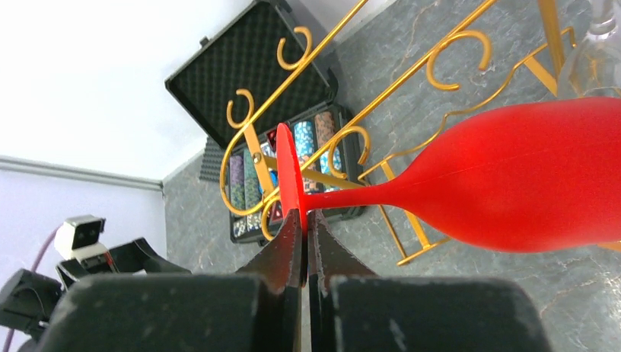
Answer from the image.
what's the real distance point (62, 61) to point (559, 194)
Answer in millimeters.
Approximately 804 mm.

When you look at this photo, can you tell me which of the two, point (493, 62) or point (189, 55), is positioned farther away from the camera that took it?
Point (189, 55).

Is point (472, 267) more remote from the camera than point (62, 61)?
No.

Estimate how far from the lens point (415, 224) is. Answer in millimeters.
Approximately 467 mm.

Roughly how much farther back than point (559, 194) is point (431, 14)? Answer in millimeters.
Approximately 426 mm.

